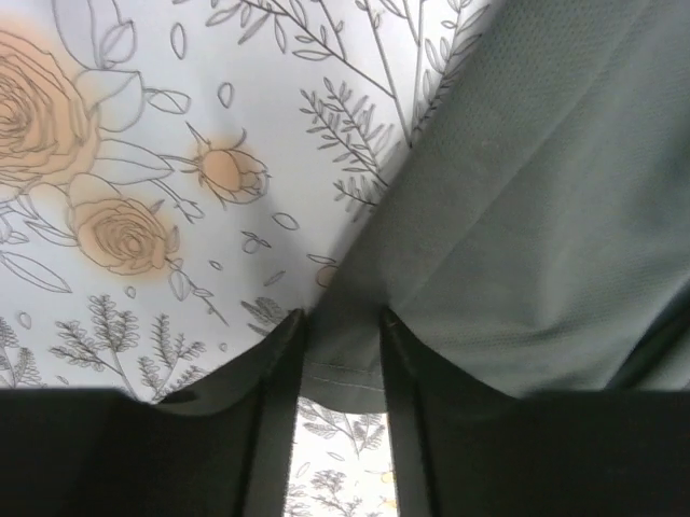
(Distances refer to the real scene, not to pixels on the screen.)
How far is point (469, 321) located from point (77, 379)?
145mm

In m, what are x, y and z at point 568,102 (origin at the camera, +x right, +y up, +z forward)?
(0.058, 0.042, 0.110)

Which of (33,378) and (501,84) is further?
(33,378)

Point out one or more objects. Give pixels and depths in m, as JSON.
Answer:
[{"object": "shirt", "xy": [518, 215], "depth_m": 0.128}]

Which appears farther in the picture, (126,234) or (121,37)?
(126,234)

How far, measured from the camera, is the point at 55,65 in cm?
9.9

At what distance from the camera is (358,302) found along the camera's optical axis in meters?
0.142

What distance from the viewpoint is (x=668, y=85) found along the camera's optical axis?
116mm

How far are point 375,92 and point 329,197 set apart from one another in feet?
0.106

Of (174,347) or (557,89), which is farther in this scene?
(174,347)

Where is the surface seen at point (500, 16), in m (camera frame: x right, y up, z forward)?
(0.038, 0.060, 0.103)

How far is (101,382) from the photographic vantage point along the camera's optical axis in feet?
0.514

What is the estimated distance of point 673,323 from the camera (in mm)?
161

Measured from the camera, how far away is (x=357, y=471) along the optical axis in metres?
0.212

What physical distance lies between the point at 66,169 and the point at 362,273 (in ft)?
0.290

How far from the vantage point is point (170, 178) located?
0.117m

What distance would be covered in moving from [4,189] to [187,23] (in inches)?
2.67

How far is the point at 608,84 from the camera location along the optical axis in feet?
0.362
